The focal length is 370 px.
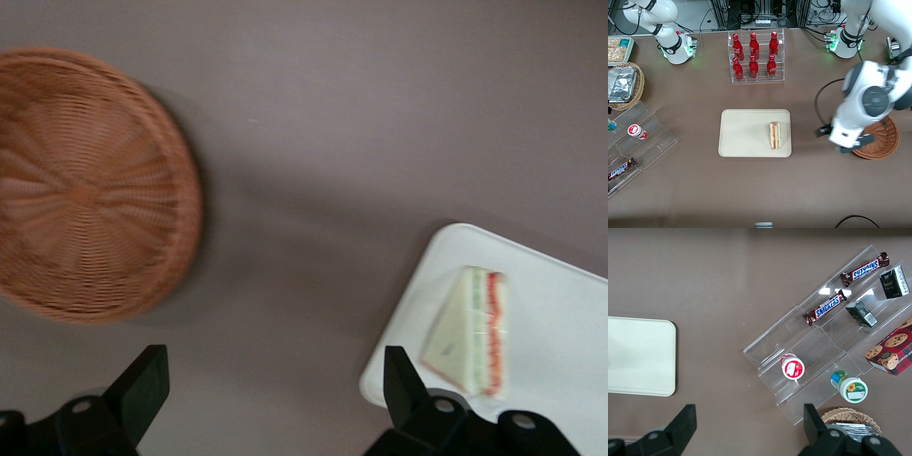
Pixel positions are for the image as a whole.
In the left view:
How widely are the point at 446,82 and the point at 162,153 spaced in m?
0.316

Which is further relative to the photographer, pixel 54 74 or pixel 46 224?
pixel 46 224

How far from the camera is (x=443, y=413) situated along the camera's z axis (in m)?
0.100

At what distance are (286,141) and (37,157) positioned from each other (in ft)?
0.936

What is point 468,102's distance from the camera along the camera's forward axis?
0.394 metres

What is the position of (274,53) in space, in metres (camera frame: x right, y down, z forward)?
(-0.035, -0.191, 0.389)

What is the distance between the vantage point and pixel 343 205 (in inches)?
16.92

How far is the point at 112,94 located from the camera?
1.253 ft

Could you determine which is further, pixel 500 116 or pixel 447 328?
pixel 447 328

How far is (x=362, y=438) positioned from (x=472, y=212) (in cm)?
34.6

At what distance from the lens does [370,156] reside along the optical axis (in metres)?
0.413

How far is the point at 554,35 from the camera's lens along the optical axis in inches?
14.69

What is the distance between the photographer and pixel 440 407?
0.102 metres

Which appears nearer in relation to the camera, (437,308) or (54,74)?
(54,74)

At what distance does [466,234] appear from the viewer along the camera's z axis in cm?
42.8

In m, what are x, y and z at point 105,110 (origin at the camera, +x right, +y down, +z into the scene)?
(-0.219, -0.135, 0.400)

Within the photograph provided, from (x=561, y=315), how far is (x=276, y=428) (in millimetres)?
403

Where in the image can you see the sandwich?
(468, 331)
